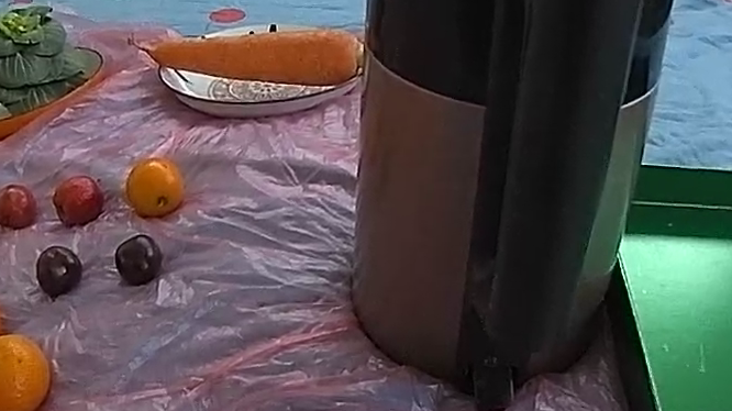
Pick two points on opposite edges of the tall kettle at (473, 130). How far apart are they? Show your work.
True size ≈ 12.4 cm
Endpoints: (362, 125), (644, 139)
Size in the image = √((644 − 362)² + (139 − 125)²) = 282 px
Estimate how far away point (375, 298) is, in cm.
34.9
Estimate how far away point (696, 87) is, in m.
0.61
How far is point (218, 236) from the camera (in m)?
0.41
